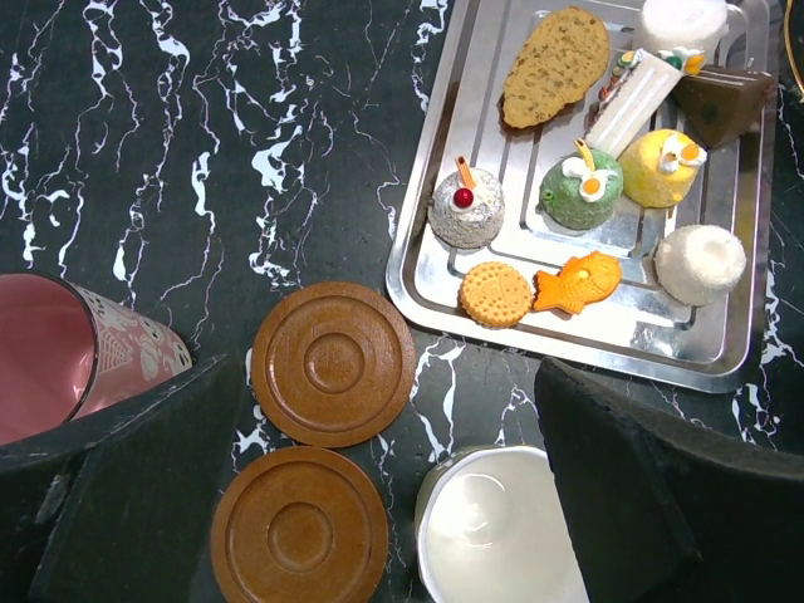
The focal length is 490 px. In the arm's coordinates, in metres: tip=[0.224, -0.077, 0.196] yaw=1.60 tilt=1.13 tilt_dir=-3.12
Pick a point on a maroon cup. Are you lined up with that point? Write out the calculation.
Maroon cup: at (79, 352)
Where the gripper would land, going straight down: (388, 404)
Error right in the picture ≈ -0.203 m
Error up in the picture ≈ 0.032 m
Picture right, in the arm's axes = (cos(yaw), sin(yaw)) = (cos(1.60), sin(1.60)) = (-0.029, 1.000)
Picture up, in the arm's axes = (-sin(yaw), cos(yaw)) = (-1.000, -0.029)
Move = error right × picture right + error up × picture up = -0.203 × (-0.029, 1.000) + 0.032 × (-1.000, -0.029) = (-0.026, -0.204) m
Target = tip + move = (0.224, -0.077) + (-0.026, -0.204) = (0.198, -0.281) m
Distance to move = √((-0.026)² + (-0.204)²) = 0.206 m
Lined up (within 0.02 m)? 0.206 ≥ 0.02, so no
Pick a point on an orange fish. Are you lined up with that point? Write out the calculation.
Orange fish: at (587, 279)
Where the gripper would land, going straight down: (388, 404)
Error right in the picture ≈ 0.133 m
Error up in the picture ≈ 0.082 m
Picture right, in the arm's axes = (cos(yaw), sin(yaw)) = (cos(1.60), sin(1.60)) = (-0.029, 1.000)
Picture up, in the arm's axes = (-sin(yaw), cos(yaw)) = (-1.000, -0.029)
Move = error right × picture right + error up × picture up = 0.133 × (-0.029, 1.000) + 0.082 × (-1.000, -0.029) = (-0.086, 0.131) m
Target = tip + move = (0.224, -0.077) + (-0.086, 0.131) = (0.138, 0.054) m
Distance to move = √((-0.086)² + 0.131²) = 0.157 m
Lined up (within 0.02 m)? 0.157 ≥ 0.02, so no
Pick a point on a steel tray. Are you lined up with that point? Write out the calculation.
Steel tray: at (641, 333)
Where the gripper would land, going straight down: (388, 404)
Error right in the picture ≈ 0.176 m
Error up in the picture ≈ 0.049 m
Picture right, in the arm's axes = (cos(yaw), sin(yaw)) = (cos(1.60), sin(1.60)) = (-0.029, 1.000)
Picture up, in the arm's axes = (-sin(yaw), cos(yaw)) = (-1.000, -0.029)
Move = error right × picture right + error up × picture up = 0.176 × (-0.029, 1.000) + 0.049 × (-1.000, -0.029) = (-0.054, 0.175) m
Target = tip + move = (0.224, -0.077) + (-0.054, 0.175) = (0.170, 0.098) m
Distance to move = √((-0.054)² + 0.175²) = 0.183 m
Lined up (within 0.02 m)? 0.183 ≥ 0.02, so no
